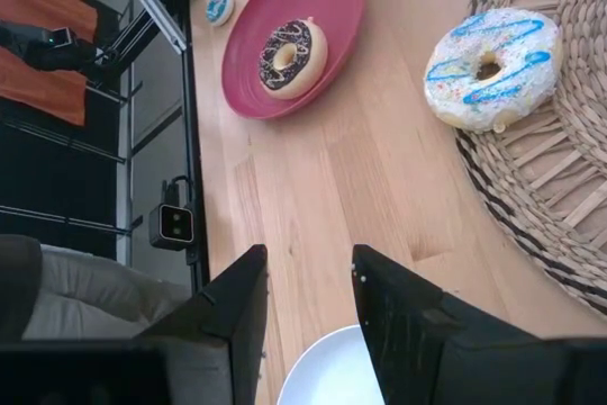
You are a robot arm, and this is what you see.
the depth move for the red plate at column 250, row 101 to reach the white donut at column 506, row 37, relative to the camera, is closer
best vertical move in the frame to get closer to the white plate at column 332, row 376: down
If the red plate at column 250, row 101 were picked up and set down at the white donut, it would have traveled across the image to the right.
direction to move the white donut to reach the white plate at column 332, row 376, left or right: left
